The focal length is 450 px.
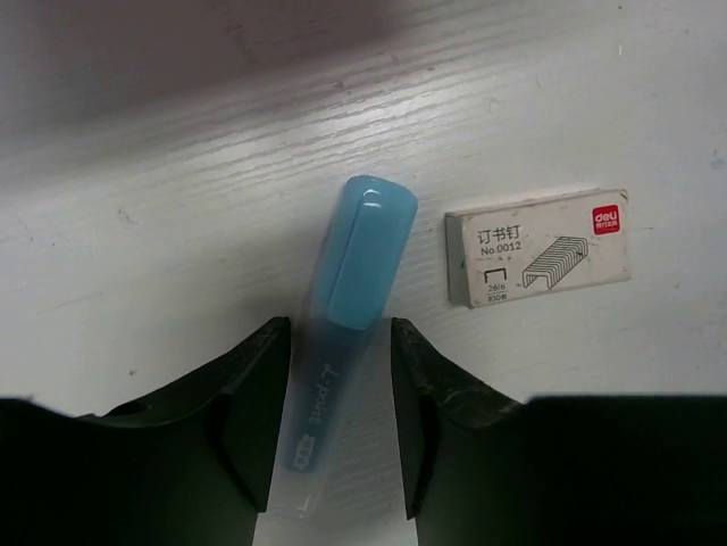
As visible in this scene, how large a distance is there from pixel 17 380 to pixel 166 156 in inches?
3.55

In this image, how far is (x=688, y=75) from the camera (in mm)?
147

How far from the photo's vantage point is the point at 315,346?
0.495ft

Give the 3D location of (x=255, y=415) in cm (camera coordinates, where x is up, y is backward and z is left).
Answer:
(-3.0, -9.7, 2.2)

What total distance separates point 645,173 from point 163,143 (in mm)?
160

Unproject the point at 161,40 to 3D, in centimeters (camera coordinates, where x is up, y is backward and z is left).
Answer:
(7.0, -13.1, 5.7)

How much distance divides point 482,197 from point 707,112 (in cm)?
8.2

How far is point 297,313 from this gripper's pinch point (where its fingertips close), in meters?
0.015

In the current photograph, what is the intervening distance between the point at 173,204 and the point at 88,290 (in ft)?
0.131

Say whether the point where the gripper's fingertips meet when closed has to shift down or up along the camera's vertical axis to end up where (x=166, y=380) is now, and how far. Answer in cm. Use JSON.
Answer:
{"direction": "down", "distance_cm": 1.8}

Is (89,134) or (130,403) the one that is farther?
(89,134)

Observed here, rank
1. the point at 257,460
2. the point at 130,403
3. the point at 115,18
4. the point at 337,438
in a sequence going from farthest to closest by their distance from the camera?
the point at 337,438
the point at 115,18
the point at 257,460
the point at 130,403

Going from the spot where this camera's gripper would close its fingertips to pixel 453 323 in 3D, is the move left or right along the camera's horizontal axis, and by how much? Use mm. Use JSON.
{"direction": "right", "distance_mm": 40}

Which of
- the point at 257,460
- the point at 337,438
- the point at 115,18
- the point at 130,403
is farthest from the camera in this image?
the point at 337,438

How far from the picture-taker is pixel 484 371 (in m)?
0.161

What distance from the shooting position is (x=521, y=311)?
0.517 feet

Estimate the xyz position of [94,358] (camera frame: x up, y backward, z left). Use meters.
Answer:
(-0.027, -0.148, 0.087)

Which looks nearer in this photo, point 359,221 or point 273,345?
point 273,345

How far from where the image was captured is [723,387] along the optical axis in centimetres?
17.1

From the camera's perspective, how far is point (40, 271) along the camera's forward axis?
0.461 ft

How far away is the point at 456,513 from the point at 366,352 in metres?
0.094

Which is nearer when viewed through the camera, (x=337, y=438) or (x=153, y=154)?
(x=153, y=154)

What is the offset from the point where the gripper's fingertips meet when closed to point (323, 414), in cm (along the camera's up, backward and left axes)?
(-3.1, -0.6, 0.6)

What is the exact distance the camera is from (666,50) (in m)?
0.144

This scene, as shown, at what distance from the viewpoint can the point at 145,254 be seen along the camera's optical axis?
0.142 meters

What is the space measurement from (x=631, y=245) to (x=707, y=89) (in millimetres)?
56

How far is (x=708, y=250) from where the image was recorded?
0.160 m
